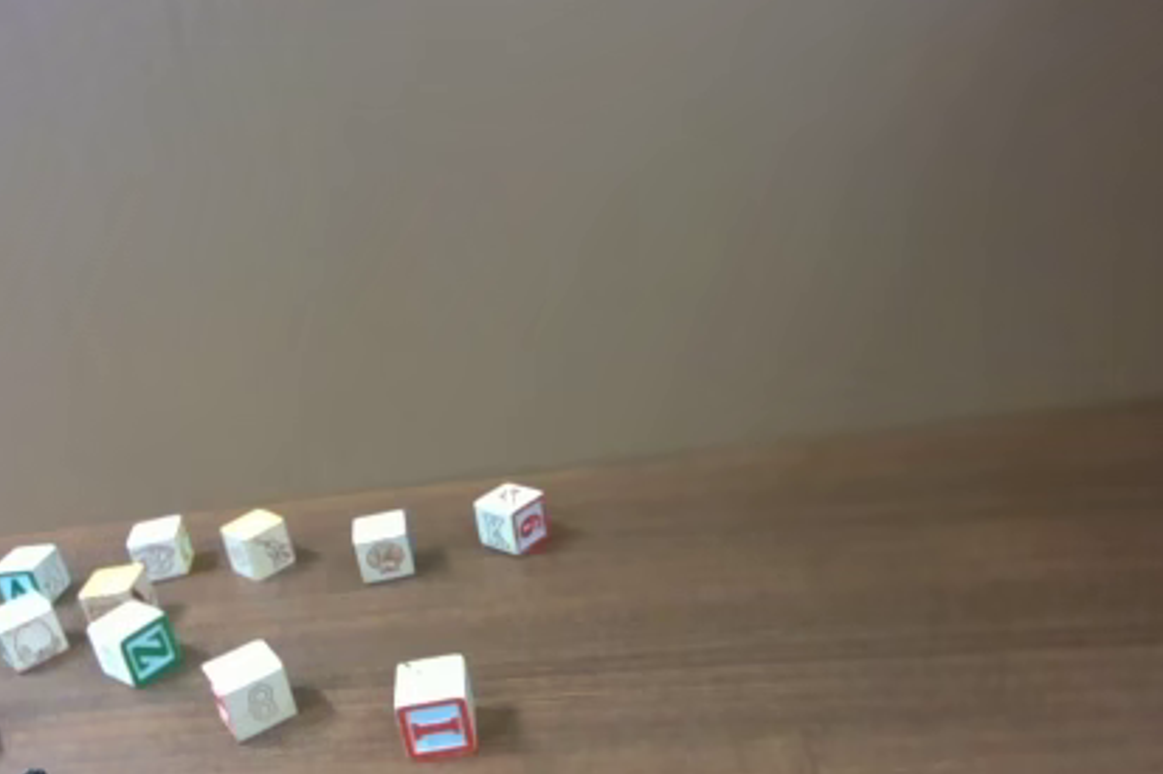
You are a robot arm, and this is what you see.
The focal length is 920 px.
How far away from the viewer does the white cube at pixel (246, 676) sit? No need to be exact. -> It's 41 centimeters away.
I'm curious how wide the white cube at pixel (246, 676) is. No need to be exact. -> 3 centimeters
